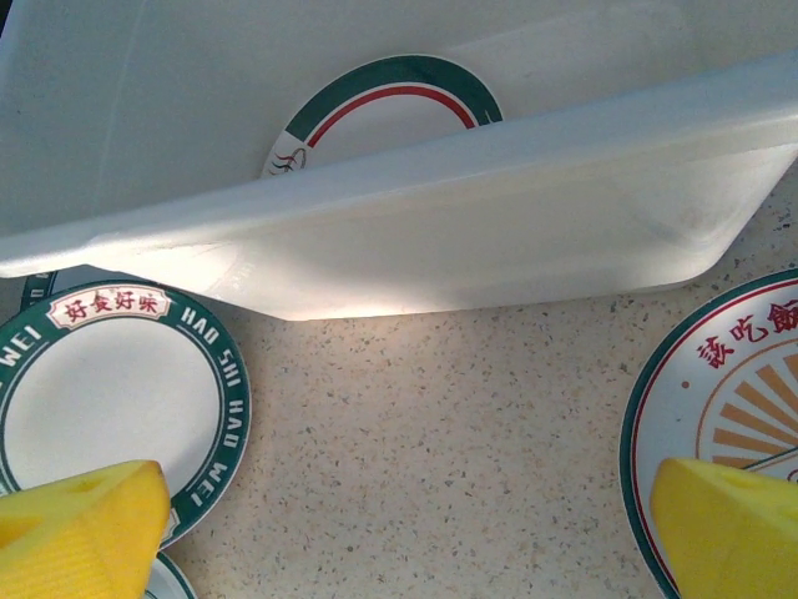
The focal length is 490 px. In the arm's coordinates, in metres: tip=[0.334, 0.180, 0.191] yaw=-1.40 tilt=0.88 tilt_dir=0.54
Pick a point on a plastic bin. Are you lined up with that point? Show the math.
Plastic bin: at (474, 212)
Going straight down, the gripper lands at: (548, 481)
Offset right in the image ≈ 0.008 m (measured in the arm's xy plane; from this camera angle, the point appears left of the landing spot)
Offset up in the image ≈ 0.076 m
Image right, in the arm's axes = (cos(yaw), sin(yaw)) = (cos(-1.40), sin(-1.40)) = (0.170, -0.985)
Image up, in the arm's axes = (-sin(yaw), cos(yaw)) = (0.985, 0.170)
Move = offset right · image right + offset up · image up = 0.008 · (0.170, -0.985) + 0.076 · (0.985, 0.170) = (0.076, 0.005) m
Target = tip + move = (0.334, 0.180) + (0.076, 0.005) = (0.410, 0.185) m
Distance to move = √(0.076² + 0.005²) = 0.076 m
Lined up (within 0.02 m)? 0.076 ≥ 0.02, so no
